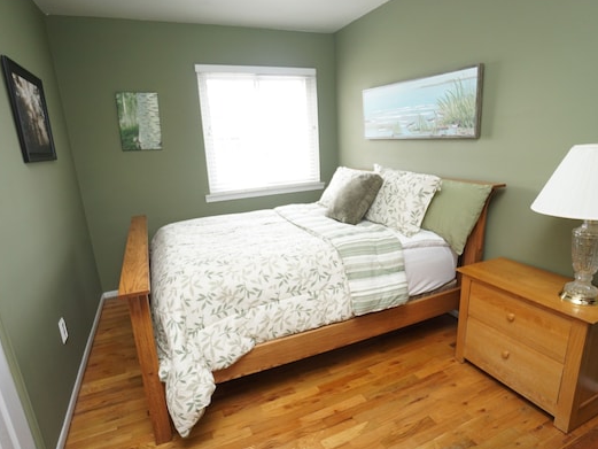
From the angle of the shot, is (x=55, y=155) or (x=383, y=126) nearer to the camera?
(x=55, y=155)

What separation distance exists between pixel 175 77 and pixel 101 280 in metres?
2.05

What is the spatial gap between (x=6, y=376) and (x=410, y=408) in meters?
1.79

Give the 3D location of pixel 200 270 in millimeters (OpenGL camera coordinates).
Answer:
(-516, -242, -1763)

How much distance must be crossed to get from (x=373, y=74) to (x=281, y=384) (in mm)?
2763

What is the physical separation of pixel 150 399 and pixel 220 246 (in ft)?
3.04

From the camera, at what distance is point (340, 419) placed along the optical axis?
5.60ft

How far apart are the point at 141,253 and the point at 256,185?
1912 millimetres

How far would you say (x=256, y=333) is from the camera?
1.79 metres

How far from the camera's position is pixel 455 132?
244cm

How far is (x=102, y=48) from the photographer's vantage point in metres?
2.92

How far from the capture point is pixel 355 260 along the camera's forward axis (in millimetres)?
2036

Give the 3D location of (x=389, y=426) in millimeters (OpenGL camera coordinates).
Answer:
(447, -997, -1651)

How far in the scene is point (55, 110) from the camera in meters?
2.65

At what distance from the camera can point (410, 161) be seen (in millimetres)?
2926

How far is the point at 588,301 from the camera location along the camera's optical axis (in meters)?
1.54

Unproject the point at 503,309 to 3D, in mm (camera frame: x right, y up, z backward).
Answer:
(1088, -454, -1802)

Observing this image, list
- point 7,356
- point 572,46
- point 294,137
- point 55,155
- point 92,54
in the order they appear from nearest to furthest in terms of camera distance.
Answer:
point 7,356 < point 572,46 < point 55,155 < point 92,54 < point 294,137

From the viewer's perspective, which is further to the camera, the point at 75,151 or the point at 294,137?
the point at 294,137

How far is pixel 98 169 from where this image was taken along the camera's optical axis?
3.07 meters

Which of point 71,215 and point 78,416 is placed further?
point 71,215

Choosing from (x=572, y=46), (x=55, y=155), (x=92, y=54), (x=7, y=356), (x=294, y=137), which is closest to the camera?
(x=7, y=356)

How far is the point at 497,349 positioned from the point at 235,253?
1563 mm
